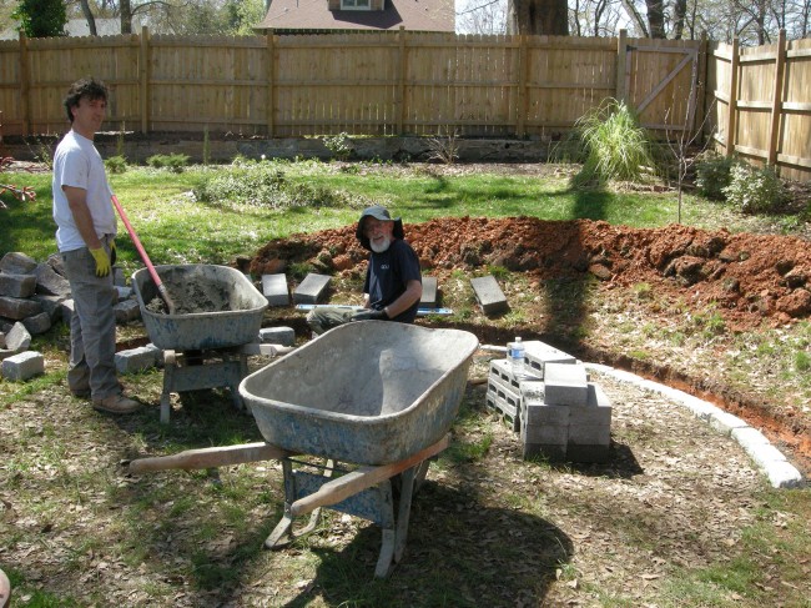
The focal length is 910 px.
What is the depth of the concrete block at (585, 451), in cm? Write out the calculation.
Edges: (566, 452), (609, 454)
Real size ~ 26.0 cm
Size in pixels = sqrt((609 - 566)**2 + (454 - 452)**2) = 43 px
Depth = focal length * real size / size in pixels = 910 * 26.0 / 43 = 550.2 cm
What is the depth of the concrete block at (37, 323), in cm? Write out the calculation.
Edges: (24, 326), (50, 316)
Real size ~ 23.8 cm
Size in pixels = sqrt((50 - 24)**2 + (326 - 316)**2) = 28 px
Depth = focal length * real size / size in pixels = 910 * 23.8 / 28 = 773.5 cm
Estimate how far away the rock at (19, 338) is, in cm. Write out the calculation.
Edges: (18, 321), (18, 352)
Real size ~ 24.8 cm
Size in pixels = 352 - 321 = 31 px
Depth = focal length * real size / size in pixels = 910 * 24.8 / 31 = 728.0 cm
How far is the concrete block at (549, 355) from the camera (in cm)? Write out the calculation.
Edges: (524, 340), (574, 363)
Real size ~ 36.8 cm
Size in pixels = sqrt((574 - 524)**2 + (363 - 340)**2) = 55 px
Depth = focal length * real size / size in pixels = 910 * 36.8 / 55 = 608.9 cm
